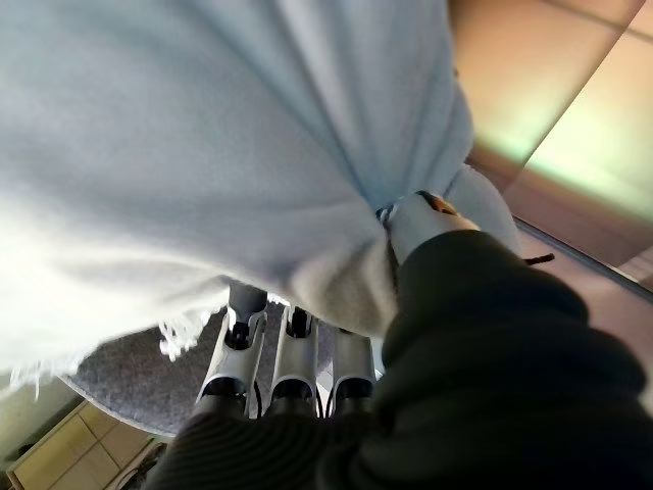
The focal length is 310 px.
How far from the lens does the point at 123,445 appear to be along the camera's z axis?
3.867ft

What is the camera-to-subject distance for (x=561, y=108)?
87.9 centimetres

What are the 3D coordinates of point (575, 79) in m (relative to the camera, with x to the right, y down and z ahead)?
(0.647, -0.445, 0.816)

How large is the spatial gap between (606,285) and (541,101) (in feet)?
2.141

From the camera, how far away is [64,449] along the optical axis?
1165mm

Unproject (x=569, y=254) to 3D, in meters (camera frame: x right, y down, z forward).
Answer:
(0.864, 0.016, 1.123)

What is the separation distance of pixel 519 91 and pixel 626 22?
0.252m

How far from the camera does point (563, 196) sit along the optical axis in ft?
3.396

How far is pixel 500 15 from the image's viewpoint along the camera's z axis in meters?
0.818

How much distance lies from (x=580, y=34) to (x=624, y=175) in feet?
1.361

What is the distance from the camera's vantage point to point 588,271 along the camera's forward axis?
1.086m

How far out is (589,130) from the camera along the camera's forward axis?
2.877 feet

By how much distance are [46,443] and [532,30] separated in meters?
2.085

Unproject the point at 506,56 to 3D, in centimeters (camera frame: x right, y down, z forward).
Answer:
(49.7, -53.5, 87.1)

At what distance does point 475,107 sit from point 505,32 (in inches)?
8.23

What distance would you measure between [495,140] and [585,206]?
35.6 centimetres

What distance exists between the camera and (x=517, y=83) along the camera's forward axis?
896mm

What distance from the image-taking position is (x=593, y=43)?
752 mm
